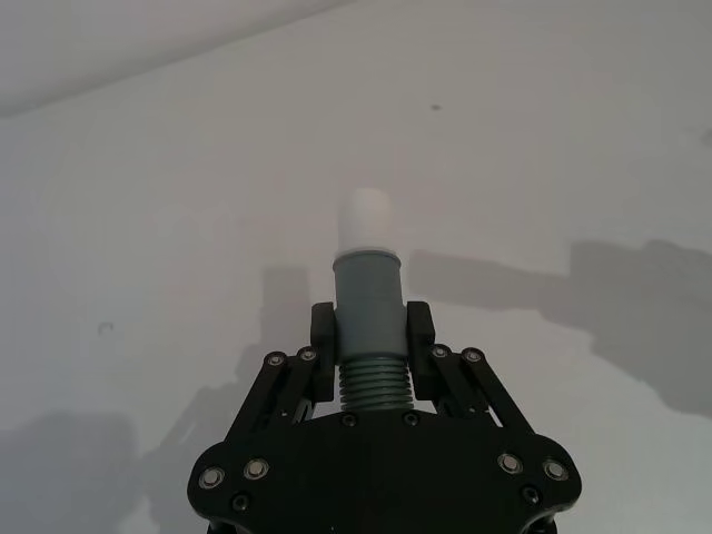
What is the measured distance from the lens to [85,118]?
0.854ft

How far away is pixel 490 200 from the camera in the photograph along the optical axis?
0.822ft

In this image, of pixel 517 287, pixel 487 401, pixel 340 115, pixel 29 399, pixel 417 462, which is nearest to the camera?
pixel 417 462

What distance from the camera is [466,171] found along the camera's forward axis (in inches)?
10.27

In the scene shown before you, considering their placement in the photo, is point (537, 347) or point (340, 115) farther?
point (340, 115)

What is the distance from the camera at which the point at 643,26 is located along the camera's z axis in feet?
1.203

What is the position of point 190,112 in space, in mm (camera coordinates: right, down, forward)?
(-101, -96, 269)

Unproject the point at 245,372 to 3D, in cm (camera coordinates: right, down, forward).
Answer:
(-4.7, 4.5, 18.8)

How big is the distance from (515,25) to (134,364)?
36.5 cm

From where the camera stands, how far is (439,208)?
0.244 meters

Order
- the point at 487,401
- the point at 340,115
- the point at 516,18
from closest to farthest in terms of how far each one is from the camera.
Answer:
the point at 487,401
the point at 340,115
the point at 516,18

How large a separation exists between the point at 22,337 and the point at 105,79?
0.184 m

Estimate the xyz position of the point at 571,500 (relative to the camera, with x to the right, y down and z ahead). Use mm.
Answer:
(46, 50, 93)

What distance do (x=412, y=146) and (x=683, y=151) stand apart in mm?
184

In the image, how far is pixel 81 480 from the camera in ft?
0.534

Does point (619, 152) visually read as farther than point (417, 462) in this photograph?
Yes

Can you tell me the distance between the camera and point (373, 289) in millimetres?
150

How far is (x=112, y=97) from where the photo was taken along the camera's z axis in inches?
10.71

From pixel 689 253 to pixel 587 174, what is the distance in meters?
0.071

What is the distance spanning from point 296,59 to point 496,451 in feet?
0.937

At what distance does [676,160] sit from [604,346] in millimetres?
158

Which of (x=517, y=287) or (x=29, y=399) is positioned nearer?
(x=29, y=399)

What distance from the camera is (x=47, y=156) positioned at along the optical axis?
0.243 meters
